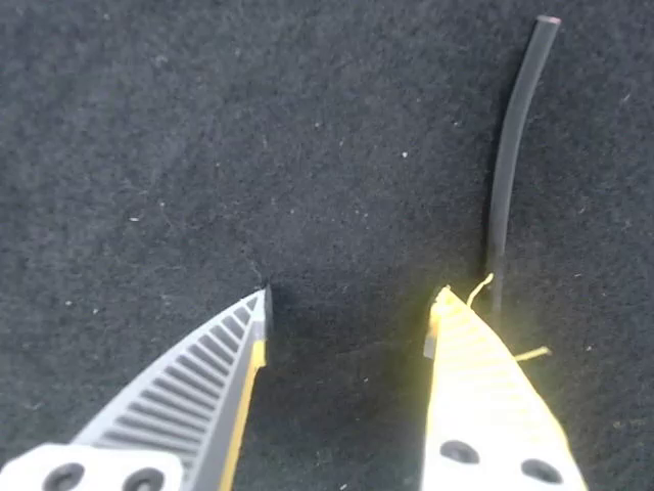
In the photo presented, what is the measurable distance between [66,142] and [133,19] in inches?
1.18

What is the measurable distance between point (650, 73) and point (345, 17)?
0.08 m

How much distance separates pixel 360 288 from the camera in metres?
0.12

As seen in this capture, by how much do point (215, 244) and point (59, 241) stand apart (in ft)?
0.12

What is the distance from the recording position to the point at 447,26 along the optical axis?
4.29 inches

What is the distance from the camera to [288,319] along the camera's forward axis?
12.1 cm

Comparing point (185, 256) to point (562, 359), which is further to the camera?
point (562, 359)

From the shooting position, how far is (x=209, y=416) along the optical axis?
0.256ft

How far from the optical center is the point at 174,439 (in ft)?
0.24

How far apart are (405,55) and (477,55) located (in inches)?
0.71

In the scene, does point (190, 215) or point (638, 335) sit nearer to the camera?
point (190, 215)

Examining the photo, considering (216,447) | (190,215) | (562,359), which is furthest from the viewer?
(562,359)

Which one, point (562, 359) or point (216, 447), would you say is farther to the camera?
point (562, 359)

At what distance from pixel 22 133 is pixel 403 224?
0.294ft

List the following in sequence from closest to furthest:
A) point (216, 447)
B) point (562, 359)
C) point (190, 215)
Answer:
point (216, 447) → point (190, 215) → point (562, 359)

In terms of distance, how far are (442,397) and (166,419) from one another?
4.9cm

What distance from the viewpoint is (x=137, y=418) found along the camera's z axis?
77 mm

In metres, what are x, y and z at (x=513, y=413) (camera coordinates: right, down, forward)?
(0.034, 0.030, 0.081)

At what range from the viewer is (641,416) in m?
0.15

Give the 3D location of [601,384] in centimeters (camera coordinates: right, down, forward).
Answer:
(8.8, 4.4, 14.3)

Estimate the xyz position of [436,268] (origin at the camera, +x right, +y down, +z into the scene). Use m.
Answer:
(0.032, 0.008, 0.124)

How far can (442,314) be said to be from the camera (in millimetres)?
110

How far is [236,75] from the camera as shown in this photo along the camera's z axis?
10.4 cm
